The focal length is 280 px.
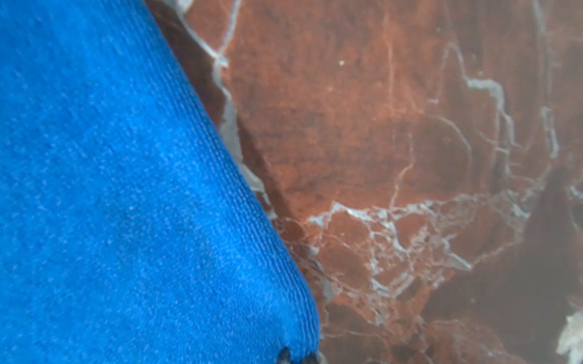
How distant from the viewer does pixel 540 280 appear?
11.0 cm

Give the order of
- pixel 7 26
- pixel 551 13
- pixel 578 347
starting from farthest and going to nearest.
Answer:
pixel 578 347 > pixel 551 13 > pixel 7 26

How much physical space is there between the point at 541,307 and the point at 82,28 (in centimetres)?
18.3

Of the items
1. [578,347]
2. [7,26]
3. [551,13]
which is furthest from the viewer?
[578,347]

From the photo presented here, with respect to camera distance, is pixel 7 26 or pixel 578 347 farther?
pixel 578 347

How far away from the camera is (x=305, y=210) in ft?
0.29

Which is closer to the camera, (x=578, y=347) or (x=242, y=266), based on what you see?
(x=242, y=266)

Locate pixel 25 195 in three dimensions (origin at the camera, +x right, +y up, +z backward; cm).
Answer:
(-7.2, -0.4, -7.5)

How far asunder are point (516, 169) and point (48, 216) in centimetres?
15.2

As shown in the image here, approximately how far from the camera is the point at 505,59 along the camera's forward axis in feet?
0.31

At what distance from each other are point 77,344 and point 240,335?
1.92 inches

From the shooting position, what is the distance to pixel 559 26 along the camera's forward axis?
0.316ft

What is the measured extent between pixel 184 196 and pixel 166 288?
0.03 m

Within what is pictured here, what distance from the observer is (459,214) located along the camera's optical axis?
99mm

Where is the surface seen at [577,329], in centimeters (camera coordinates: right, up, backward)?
(12.6, -6.1, -11.7)

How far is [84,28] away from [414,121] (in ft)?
0.31

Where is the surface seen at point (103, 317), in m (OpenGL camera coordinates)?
(-0.057, -0.039, -0.082)

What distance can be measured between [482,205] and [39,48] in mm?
141

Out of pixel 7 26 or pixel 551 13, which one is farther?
pixel 551 13

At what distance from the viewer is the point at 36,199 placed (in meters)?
0.08

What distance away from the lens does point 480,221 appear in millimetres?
101

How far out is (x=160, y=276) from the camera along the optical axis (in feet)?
0.27

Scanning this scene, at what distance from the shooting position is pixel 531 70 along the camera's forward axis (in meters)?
0.10
